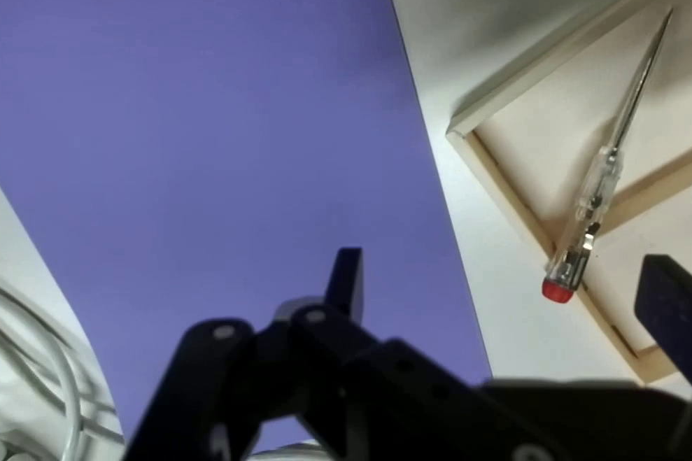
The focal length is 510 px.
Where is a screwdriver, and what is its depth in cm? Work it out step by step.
Location: (567, 264)
Edges: (553, 300), (652, 38)
Apparent size = sqrt((652 - 553)^2 + (300 - 38)^2) = 280 px
Actual size: about 12.9 cm
Depth = focal length * actual size / apparent size = 510 * 12.9 / 280 = 23.5 cm
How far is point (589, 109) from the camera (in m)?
0.248
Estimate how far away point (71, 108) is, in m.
0.284
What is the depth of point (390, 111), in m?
0.265
